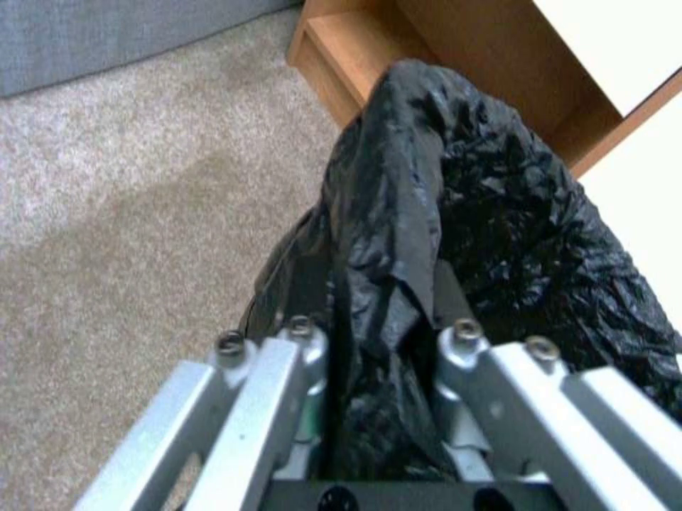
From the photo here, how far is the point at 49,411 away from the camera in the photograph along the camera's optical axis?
0.864 ft

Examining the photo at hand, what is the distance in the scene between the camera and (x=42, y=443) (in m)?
0.25

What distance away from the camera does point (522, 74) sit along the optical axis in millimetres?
661

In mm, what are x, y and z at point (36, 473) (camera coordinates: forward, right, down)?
(247, -221, 120)

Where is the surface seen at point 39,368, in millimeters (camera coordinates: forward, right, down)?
(270, -240, 69)

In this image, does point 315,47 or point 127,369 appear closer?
point 127,369

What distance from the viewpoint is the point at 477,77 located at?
70.7 cm

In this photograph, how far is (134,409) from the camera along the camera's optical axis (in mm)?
291

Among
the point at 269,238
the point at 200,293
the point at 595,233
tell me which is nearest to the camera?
the point at 595,233

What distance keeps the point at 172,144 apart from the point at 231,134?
7.8cm

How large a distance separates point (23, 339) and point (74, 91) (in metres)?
0.21

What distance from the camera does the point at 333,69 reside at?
544 mm

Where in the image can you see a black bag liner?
(469, 213)

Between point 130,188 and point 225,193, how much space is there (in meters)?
0.10

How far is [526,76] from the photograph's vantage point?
0.66 meters

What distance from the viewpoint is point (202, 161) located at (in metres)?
0.42

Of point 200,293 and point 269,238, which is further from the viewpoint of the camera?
point 269,238

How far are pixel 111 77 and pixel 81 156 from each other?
0.311ft
